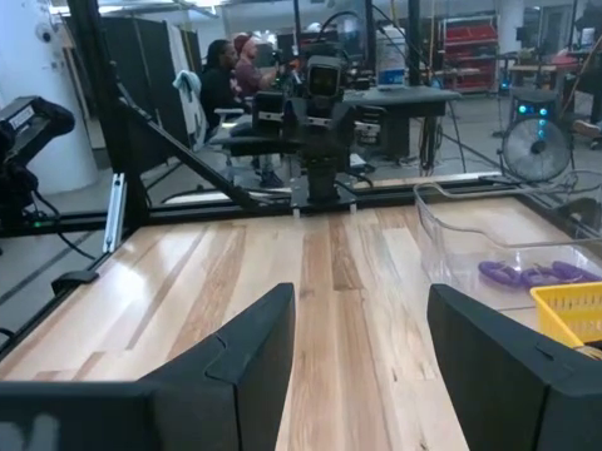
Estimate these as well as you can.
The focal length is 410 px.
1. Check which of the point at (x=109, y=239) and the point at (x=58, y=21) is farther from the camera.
point at (x=58, y=21)
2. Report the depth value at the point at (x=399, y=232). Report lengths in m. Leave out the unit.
0.66
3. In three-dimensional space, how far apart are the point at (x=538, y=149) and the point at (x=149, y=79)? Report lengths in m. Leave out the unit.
3.21
